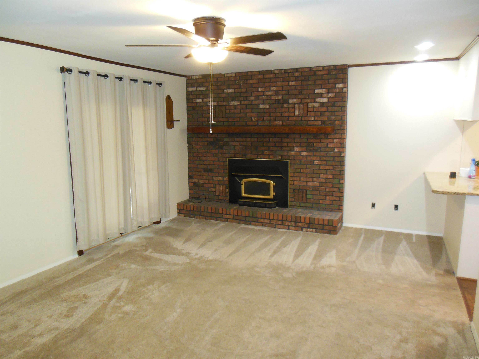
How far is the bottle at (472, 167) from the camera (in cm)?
431.4
